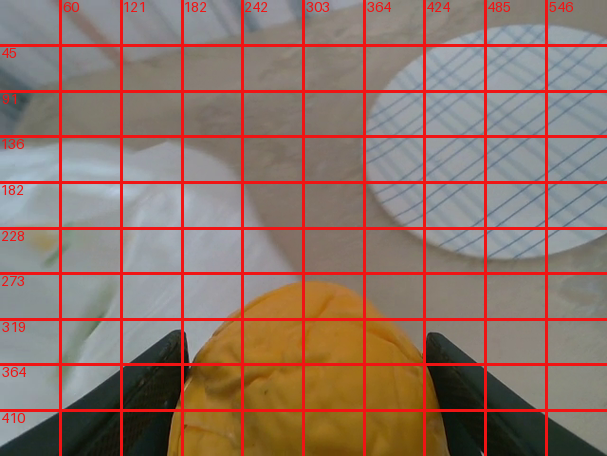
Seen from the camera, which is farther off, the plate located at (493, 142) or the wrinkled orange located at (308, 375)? The plate.
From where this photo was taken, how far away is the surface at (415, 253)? ~344 mm.
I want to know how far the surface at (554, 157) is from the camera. ~325 mm.
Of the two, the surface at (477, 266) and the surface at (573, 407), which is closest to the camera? The surface at (573, 407).
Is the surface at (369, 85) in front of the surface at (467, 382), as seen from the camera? Nope.
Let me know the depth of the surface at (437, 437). ~79 mm.
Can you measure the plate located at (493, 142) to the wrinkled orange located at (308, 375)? ~348 mm.
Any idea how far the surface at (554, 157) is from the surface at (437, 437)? ~330 mm.
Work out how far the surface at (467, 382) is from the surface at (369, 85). ~418 mm.
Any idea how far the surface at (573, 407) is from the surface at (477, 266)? ~117 mm.
